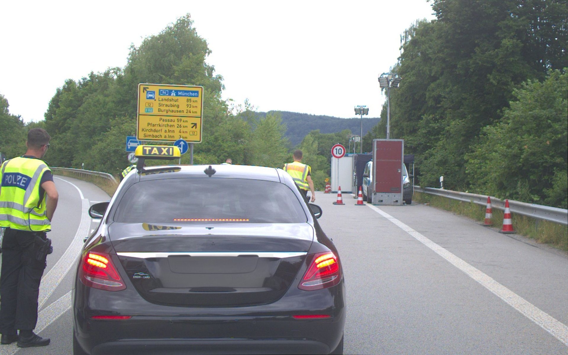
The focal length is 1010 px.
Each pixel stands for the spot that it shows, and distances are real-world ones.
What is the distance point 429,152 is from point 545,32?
60.5 ft

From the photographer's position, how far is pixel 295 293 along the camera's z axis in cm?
611

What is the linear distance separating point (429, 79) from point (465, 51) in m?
17.3

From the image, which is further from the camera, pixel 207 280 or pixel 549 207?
pixel 549 207

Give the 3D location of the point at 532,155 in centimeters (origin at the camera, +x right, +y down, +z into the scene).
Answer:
(614, -46, 2490)

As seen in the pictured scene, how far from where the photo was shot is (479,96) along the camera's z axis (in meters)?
43.0

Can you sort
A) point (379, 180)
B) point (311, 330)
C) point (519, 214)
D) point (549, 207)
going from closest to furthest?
point (311, 330) < point (549, 207) < point (519, 214) < point (379, 180)

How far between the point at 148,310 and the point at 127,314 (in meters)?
0.13

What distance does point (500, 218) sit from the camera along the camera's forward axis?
26541 millimetres

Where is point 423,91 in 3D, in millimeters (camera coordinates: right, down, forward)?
(8340, -4830, 59976)

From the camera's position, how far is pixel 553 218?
20.6 meters

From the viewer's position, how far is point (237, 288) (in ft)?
20.4

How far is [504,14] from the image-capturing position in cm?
4089

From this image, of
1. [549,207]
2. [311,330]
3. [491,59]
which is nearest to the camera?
[311,330]

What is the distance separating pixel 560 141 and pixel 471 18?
18673 millimetres

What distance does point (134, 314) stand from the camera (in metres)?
6.02

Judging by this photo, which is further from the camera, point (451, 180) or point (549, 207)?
point (451, 180)

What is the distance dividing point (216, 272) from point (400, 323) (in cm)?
394

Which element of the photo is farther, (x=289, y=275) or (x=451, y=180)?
(x=451, y=180)

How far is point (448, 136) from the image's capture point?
57091mm

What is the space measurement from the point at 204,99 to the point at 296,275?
46.3 metres

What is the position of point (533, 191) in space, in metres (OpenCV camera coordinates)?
(5.90, 0.41, 23.81)

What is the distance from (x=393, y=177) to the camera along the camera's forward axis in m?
41.4
